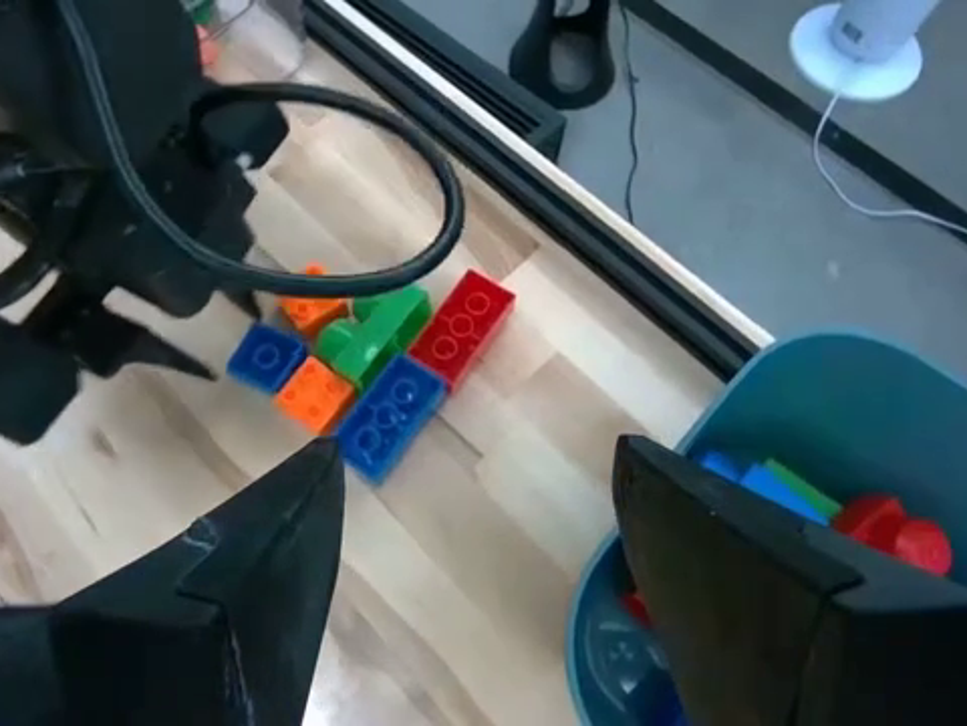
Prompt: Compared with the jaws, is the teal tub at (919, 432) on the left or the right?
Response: right

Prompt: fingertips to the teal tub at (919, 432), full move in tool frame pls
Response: 0.186 m right / 0.065 m down / 0.139 m forward

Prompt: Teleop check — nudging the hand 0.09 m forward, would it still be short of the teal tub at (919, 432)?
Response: yep

